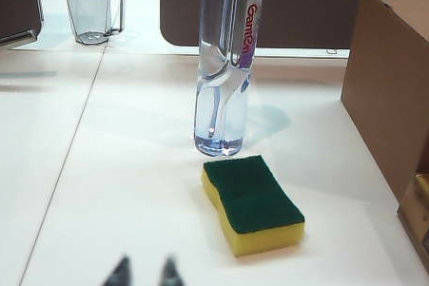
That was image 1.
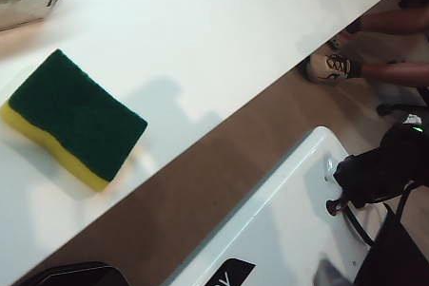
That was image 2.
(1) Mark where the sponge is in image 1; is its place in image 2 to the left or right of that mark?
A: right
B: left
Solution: B
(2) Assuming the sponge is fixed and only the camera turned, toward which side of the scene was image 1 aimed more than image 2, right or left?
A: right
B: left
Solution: B
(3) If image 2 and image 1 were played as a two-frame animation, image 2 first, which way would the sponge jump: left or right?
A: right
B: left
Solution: A
